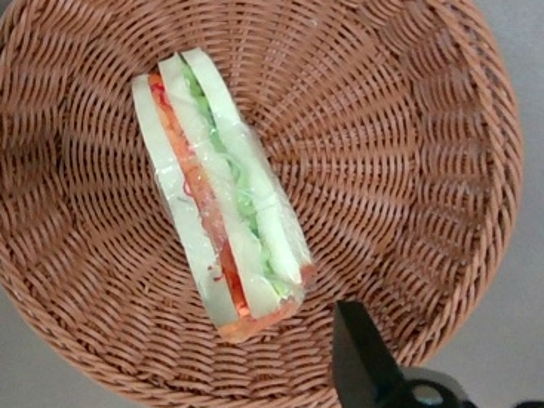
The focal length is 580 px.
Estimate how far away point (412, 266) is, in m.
0.330
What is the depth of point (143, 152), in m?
0.344
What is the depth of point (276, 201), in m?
0.259
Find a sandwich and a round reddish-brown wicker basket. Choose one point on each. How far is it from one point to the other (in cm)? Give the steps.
Sandwich: at (217, 202), depth: about 26.3 cm
Round reddish-brown wicker basket: at (387, 117), depth: about 32.9 cm
Difference in the image plane: about 10.6 cm
Depth difference = 32.9 - 26.3 = 6.6 cm
Distance = sqrt(difference in the image plane^2 + depth difference^2) = sqrt(10.6^2 + 6.6^2) = 12.5 cm
